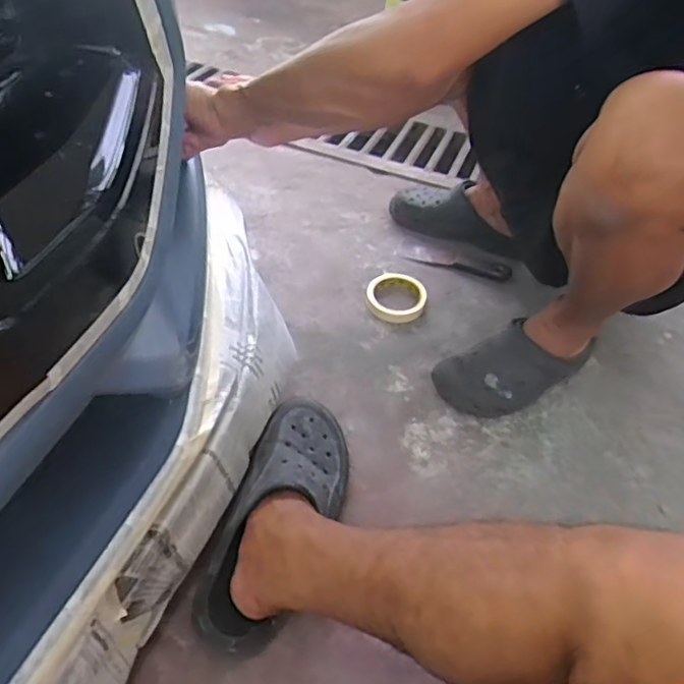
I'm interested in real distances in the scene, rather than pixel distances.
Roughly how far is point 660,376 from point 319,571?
2.169ft

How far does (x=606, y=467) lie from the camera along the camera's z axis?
31.85 inches

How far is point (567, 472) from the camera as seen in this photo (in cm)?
79.1

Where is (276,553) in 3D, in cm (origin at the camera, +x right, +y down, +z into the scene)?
(-6.3, 20.2, 57.3)

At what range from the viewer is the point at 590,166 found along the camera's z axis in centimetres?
53.3

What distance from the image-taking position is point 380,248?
1057mm

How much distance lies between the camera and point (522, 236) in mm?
918

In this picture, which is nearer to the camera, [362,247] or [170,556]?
[170,556]

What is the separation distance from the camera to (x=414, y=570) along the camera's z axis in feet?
1.563

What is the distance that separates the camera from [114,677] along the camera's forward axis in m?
0.524

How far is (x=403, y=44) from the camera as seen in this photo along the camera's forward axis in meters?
0.513

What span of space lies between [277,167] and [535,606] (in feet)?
3.271

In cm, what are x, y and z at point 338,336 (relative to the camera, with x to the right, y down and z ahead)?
(-0.5, -0.8, 90.4)

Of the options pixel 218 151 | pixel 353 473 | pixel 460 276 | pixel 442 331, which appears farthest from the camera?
pixel 218 151

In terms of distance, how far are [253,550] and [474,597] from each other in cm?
24.1

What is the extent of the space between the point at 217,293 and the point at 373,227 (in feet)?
1.577

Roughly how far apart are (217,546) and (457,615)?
0.286 metres

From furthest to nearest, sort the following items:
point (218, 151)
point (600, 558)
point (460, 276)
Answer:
point (218, 151) → point (460, 276) → point (600, 558)

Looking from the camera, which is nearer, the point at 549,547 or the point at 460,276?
the point at 549,547

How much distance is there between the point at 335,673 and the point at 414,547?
20.5 centimetres

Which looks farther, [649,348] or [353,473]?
[649,348]

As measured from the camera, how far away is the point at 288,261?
1.010 metres

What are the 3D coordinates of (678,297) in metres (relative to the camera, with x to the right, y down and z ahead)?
(0.478, -0.063, 0.851)
